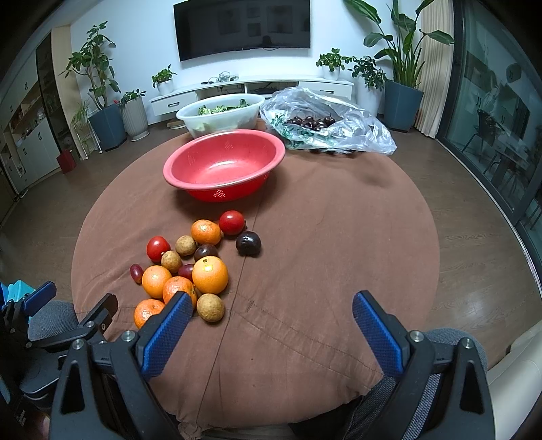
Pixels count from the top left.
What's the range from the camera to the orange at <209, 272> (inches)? Close to 7.5 in.
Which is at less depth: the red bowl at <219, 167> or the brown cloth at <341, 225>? The brown cloth, by the look of it.
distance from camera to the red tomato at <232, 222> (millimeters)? 244 mm, roughly.
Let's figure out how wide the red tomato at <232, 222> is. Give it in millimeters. About 32 mm.
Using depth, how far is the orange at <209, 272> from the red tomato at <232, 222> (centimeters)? Just about 7.5 cm.
